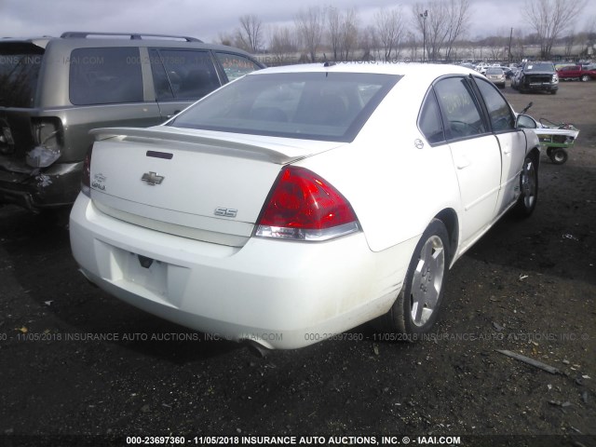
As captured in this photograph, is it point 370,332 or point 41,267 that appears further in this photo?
point 41,267

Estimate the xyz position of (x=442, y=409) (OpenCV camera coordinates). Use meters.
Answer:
(0.69, 0.89, 2.35)

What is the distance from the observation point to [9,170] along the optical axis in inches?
164

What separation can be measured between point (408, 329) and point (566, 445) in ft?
3.01

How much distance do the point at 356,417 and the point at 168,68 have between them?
415 cm

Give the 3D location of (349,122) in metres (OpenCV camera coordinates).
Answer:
(0.28, -0.54, 2.63)

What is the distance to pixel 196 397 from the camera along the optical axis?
2459mm

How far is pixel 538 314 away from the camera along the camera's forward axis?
3.24 m

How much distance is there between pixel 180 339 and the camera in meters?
2.99

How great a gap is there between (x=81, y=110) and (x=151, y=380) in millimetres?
2632

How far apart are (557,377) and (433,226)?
101cm

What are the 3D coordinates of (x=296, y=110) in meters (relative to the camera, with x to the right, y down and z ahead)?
(-0.01, -0.68, 2.94)

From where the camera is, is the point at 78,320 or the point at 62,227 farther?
the point at 62,227

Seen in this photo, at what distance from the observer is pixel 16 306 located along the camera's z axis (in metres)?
3.42

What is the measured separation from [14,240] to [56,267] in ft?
3.29

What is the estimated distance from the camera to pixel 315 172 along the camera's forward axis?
214 cm

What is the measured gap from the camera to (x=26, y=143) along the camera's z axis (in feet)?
13.3

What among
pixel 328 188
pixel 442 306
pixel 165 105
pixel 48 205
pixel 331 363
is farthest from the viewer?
pixel 165 105

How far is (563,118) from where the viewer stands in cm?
1540

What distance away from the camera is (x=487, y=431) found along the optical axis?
86.9 inches

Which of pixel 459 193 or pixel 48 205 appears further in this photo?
pixel 48 205

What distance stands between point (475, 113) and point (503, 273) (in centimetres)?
128

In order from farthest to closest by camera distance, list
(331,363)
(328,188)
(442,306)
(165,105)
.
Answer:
(165,105) > (442,306) > (331,363) > (328,188)
